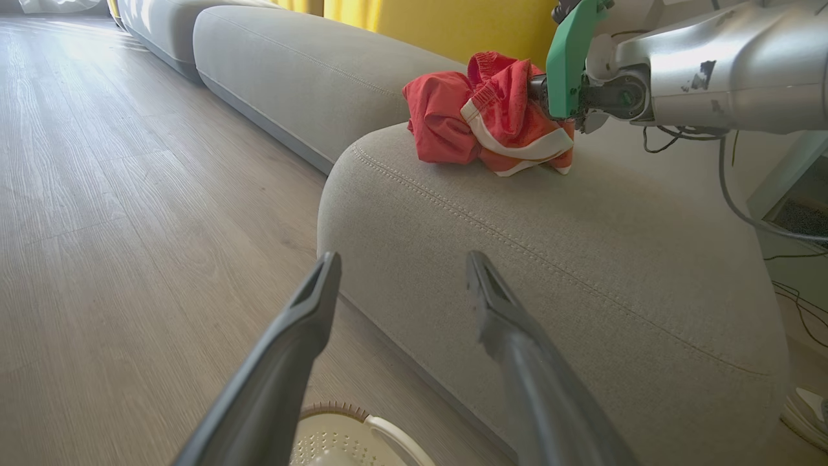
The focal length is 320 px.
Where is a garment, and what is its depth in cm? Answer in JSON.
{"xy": [475, 120], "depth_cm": 34.3}
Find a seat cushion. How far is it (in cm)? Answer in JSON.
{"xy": [619, 246], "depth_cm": 31.8}
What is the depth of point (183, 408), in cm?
43.9
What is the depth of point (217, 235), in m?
0.720
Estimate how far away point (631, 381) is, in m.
0.273
